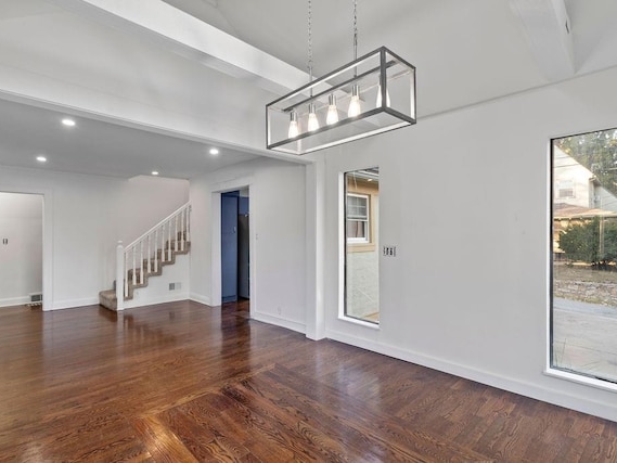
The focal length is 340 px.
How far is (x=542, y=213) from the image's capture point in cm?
283

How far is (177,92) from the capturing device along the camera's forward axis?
10.8 ft

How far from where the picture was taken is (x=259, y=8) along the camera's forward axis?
333cm

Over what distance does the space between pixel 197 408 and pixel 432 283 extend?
2.48 metres

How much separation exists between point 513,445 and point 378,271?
6.74ft

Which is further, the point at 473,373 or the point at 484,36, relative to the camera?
the point at 473,373

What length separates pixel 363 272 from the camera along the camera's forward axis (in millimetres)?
4330

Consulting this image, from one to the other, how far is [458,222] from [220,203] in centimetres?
479

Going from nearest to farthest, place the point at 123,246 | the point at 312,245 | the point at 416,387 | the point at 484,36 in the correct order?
the point at 484,36 → the point at 416,387 → the point at 312,245 → the point at 123,246

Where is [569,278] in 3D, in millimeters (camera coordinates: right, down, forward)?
(2203, 393, 2815)

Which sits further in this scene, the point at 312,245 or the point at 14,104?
the point at 312,245

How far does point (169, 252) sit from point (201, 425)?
5088mm

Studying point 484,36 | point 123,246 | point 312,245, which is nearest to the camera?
point 484,36

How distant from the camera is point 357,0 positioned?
2.72m

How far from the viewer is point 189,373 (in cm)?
349

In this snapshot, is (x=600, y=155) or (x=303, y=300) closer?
(x=600, y=155)

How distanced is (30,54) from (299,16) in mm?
2160

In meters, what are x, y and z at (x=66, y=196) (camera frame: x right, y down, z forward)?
(-4.72, -0.68, 6.68)

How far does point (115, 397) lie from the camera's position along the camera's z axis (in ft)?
9.81

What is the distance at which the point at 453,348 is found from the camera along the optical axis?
11.0 feet

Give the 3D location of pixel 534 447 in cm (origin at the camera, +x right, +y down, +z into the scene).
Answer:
(152, 145, 225)

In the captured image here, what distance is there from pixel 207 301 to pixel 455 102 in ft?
18.3

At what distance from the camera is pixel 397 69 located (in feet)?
9.36
